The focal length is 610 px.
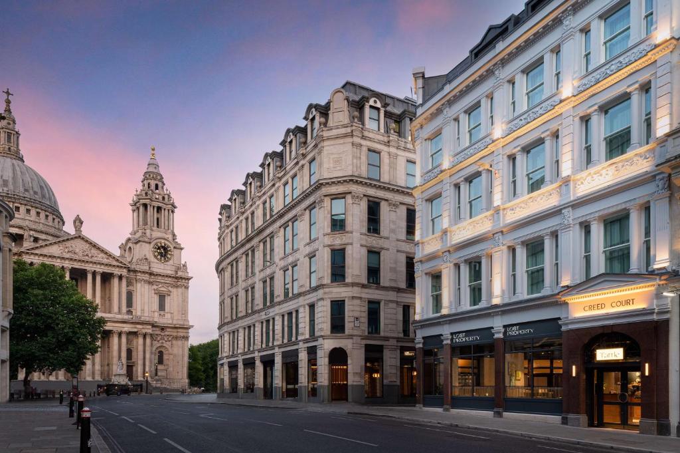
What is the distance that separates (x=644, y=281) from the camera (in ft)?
63.9

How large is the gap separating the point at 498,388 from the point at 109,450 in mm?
17357

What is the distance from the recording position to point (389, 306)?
44.9 meters

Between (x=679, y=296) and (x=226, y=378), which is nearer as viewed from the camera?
(x=679, y=296)

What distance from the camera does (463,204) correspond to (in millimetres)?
31141

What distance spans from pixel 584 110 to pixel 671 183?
5.27m

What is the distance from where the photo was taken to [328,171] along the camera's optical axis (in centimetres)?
4481

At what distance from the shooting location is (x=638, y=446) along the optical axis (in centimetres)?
1577

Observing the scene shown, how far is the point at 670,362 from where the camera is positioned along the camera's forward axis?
18.8 meters

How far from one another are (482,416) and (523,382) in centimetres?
313

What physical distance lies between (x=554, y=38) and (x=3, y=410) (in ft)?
120

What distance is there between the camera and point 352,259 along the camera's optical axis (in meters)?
43.9

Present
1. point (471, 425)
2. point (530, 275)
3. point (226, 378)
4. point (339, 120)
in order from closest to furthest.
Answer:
1. point (471, 425)
2. point (530, 275)
3. point (339, 120)
4. point (226, 378)

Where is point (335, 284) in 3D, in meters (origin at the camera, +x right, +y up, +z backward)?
(-0.36, -4.16, -43.62)

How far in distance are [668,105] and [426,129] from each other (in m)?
16.8

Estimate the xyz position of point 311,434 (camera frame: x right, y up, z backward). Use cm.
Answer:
(-91, -656, -1919)

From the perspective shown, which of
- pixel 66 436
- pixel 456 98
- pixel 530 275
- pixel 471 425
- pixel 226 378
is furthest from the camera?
pixel 226 378

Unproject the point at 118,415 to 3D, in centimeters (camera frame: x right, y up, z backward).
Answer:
(-1179, -1004, -3228)

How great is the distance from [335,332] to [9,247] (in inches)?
1178

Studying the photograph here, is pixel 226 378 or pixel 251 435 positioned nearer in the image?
pixel 251 435

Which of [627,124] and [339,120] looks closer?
[627,124]

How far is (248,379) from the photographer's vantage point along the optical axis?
195 feet

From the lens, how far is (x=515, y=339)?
2641 centimetres
